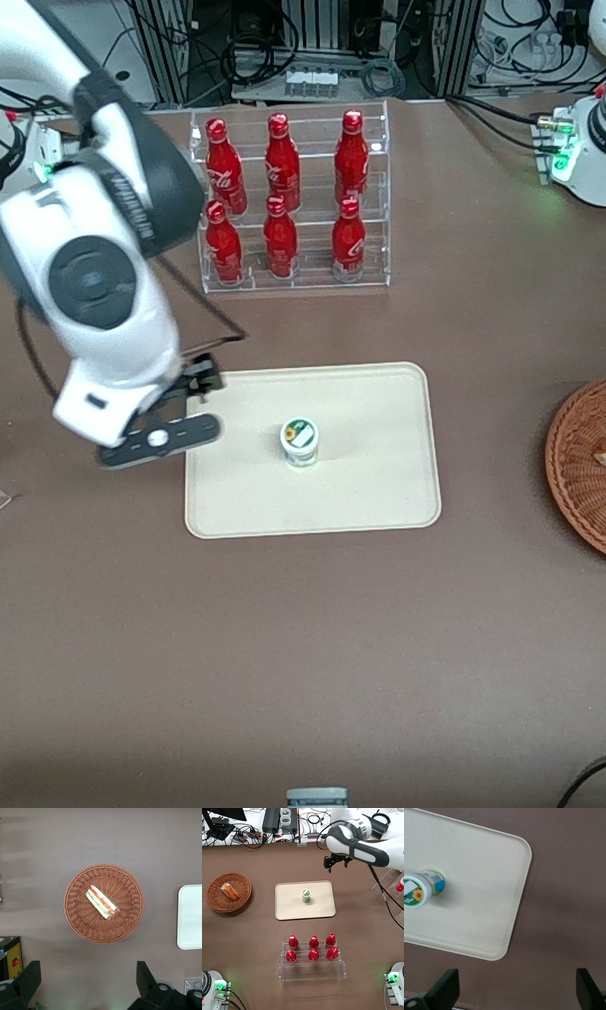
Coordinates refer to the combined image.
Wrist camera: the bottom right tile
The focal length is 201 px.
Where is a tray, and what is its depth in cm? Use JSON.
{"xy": [482, 880], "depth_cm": 40.2}
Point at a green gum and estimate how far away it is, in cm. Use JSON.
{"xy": [414, 889], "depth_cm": 31.5}
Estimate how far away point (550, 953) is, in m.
0.46
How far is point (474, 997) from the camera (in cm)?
48.1
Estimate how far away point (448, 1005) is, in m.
0.12
